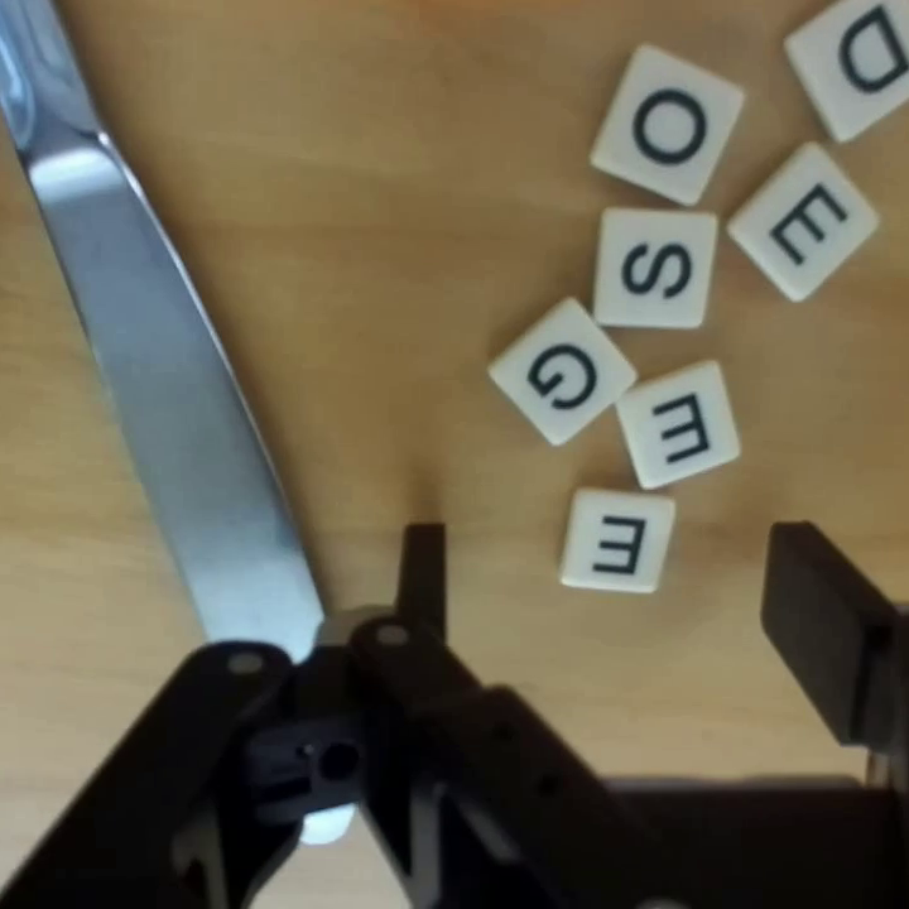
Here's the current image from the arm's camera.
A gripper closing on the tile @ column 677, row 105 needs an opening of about 19 mm.
